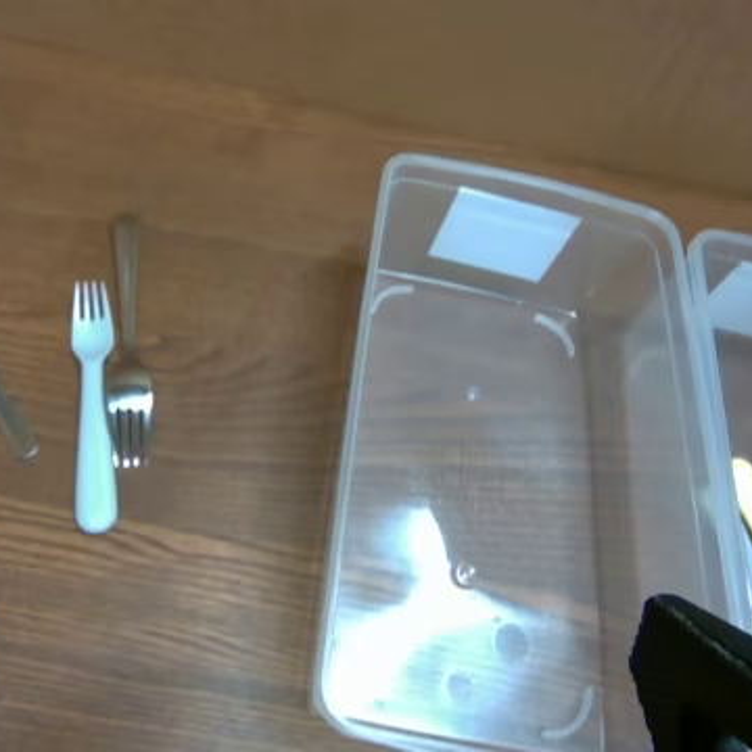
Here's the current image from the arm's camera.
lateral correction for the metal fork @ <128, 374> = left
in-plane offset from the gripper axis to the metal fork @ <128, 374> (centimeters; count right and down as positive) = -11.1, 10.9
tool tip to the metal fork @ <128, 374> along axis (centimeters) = 30.2
